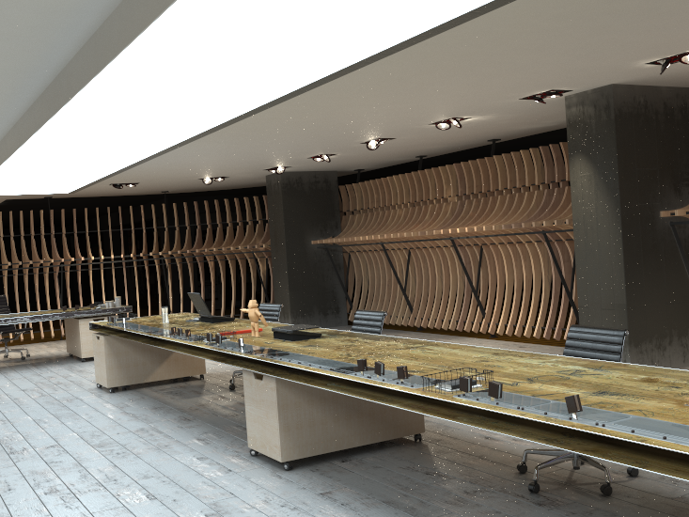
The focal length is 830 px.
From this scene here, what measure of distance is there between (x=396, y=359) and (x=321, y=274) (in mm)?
9867

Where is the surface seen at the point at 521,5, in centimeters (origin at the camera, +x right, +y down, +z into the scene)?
(104, -149, 488)

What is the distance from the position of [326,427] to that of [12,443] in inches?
117

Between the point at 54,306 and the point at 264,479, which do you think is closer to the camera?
the point at 264,479

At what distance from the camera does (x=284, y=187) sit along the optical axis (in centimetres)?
1442

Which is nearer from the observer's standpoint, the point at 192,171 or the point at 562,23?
the point at 562,23

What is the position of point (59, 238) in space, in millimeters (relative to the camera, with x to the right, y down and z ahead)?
(-10772, -763, 31745)

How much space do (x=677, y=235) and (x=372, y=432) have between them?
417 centimetres

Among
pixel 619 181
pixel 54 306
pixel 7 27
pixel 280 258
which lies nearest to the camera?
pixel 7 27

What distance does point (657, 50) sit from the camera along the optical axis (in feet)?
21.1

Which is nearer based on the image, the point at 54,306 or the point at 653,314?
the point at 653,314

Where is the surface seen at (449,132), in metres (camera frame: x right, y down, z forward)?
(1.34, -1.60, 10.55)

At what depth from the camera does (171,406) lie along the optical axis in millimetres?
8097

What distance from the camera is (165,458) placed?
19.8 feet

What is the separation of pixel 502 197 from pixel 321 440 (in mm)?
6513

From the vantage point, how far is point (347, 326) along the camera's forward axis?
1469 cm

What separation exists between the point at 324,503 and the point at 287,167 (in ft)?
31.2

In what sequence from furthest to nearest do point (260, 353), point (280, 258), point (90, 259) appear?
point (90, 259)
point (280, 258)
point (260, 353)

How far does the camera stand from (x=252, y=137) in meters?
9.83

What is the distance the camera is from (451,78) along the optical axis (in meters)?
7.00

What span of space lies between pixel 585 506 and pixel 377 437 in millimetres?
1784

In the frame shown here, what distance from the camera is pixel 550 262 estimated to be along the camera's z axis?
10.7 meters

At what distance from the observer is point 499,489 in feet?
15.4
